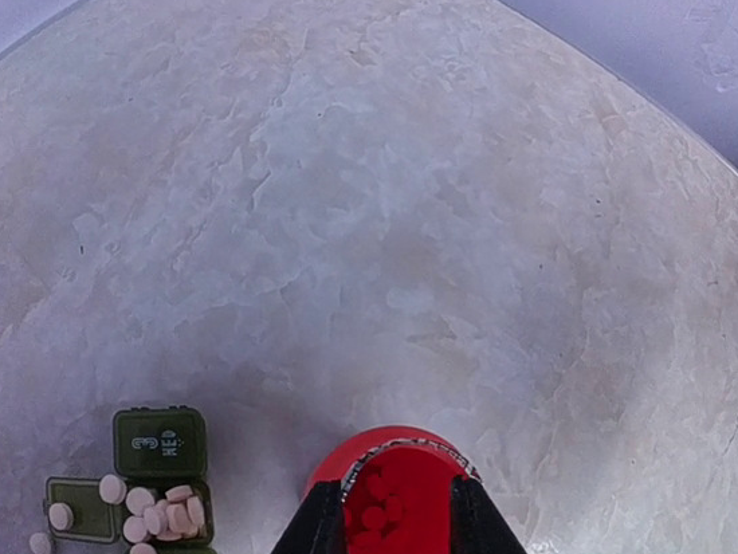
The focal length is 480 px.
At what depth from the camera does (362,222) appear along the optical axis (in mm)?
262

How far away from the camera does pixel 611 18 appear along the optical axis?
0.402 m

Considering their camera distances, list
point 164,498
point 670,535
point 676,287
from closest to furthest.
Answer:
point 164,498 < point 670,535 < point 676,287

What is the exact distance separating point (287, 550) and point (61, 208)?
0.250m

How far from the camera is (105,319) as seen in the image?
0.215 m

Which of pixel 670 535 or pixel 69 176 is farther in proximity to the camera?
pixel 69 176

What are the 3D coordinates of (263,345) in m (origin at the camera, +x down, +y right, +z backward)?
(0.033, -0.051, -0.225)

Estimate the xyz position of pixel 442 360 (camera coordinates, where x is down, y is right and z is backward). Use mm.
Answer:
(42, 37, -235)

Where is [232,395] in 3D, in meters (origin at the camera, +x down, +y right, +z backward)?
(0.055, -0.064, -0.212)

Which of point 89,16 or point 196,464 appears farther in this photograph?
point 89,16

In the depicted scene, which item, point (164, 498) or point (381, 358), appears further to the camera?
point (381, 358)

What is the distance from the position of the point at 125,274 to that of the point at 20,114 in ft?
0.538

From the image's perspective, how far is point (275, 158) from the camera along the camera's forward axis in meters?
0.271

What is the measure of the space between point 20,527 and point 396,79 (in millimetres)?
356

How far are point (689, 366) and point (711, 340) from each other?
1.40 inches

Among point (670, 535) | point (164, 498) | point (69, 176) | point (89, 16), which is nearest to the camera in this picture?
point (164, 498)

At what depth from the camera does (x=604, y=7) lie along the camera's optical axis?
0.396m

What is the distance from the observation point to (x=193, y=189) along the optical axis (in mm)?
254

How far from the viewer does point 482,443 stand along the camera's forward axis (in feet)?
0.723

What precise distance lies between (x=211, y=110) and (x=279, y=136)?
5.1 centimetres

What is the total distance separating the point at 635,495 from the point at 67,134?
40.7 centimetres

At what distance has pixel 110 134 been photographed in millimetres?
260

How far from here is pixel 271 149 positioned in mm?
273
